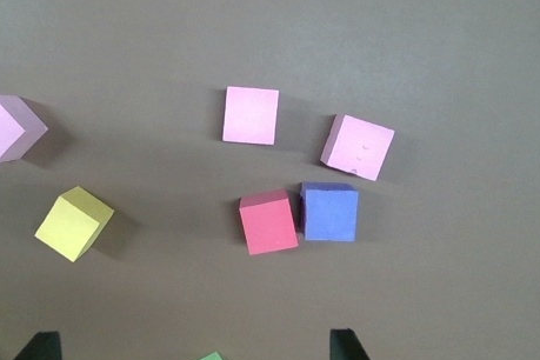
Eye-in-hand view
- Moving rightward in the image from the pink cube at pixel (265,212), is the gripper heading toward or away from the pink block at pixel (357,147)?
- toward
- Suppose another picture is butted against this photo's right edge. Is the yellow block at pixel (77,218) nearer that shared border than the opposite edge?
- no
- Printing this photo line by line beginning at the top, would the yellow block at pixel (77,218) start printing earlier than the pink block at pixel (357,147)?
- no
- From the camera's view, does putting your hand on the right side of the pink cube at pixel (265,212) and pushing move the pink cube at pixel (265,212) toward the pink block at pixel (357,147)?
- no
